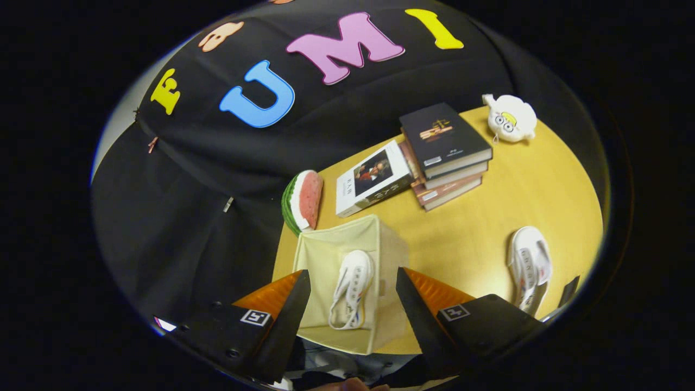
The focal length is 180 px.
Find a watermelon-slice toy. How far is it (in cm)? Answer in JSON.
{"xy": [304, 201], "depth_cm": 57.0}
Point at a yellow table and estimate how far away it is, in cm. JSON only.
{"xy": [488, 217], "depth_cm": 30.6}
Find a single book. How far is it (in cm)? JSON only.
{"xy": [372, 179], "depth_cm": 48.8}
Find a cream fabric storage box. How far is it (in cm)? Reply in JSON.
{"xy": [326, 252], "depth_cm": 39.7}
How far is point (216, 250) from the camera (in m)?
0.773
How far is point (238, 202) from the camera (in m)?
0.956
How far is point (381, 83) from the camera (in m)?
0.506
